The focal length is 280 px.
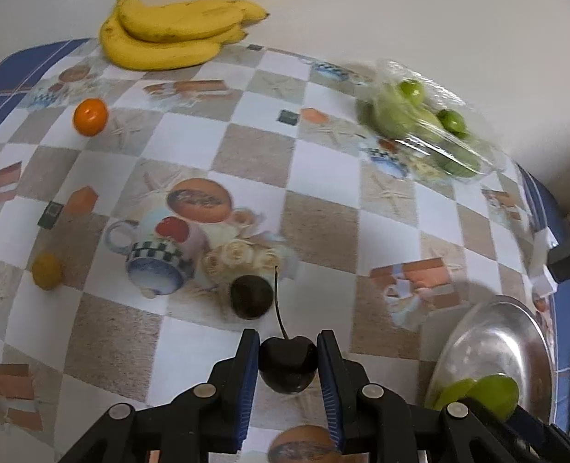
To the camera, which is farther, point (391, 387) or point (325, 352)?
point (391, 387)

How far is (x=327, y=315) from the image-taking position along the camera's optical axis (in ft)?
0.641

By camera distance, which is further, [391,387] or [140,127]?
[140,127]

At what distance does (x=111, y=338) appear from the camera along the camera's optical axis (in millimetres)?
153

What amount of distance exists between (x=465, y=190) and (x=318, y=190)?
21.1 cm

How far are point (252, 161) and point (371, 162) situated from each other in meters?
0.122

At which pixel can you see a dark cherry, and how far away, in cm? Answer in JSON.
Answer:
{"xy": [251, 296], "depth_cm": 16.8}

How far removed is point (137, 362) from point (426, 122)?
34.6cm

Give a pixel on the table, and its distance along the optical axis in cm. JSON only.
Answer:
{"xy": [326, 224], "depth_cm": 22.9}

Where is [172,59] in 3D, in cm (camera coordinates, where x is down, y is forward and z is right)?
(-20.8, 27.2, -13.1)

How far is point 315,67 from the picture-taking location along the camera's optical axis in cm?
35.0

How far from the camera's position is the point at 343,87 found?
34.0 centimetres

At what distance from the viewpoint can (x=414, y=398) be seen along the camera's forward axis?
0.179 meters

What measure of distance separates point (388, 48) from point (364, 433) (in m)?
0.438

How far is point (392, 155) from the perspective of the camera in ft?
0.959

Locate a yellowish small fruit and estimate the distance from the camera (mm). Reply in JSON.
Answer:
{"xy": [46, 271], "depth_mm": 142}

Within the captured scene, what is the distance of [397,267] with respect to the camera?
0.227 m

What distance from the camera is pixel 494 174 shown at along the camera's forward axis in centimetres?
35.6

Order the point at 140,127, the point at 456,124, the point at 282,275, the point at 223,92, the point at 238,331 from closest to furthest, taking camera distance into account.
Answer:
the point at 238,331, the point at 282,275, the point at 140,127, the point at 223,92, the point at 456,124

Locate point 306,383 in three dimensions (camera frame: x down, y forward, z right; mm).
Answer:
(65, 109, 9)
